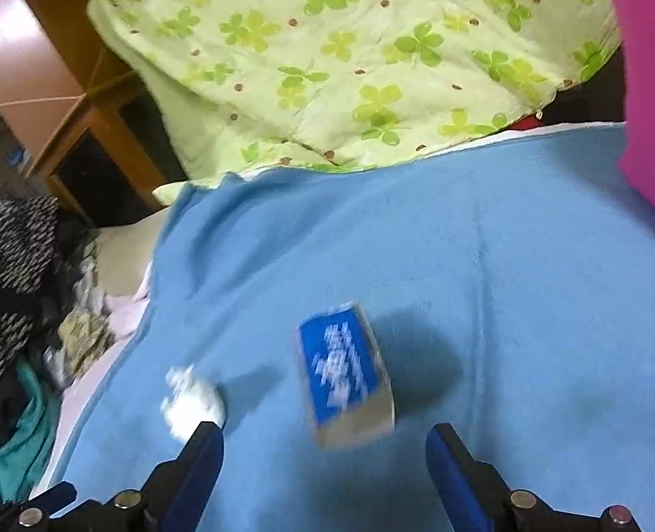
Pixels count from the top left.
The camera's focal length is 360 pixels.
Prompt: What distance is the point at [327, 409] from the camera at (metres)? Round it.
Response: 0.20 metres

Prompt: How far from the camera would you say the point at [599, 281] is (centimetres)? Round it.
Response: 22 centimetres

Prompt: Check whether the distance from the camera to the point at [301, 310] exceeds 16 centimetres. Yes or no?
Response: yes

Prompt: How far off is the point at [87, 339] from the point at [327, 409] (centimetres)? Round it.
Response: 60 centimetres

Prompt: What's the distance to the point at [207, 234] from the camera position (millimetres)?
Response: 525 millimetres

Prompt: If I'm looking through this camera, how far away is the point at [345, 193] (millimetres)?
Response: 528 millimetres

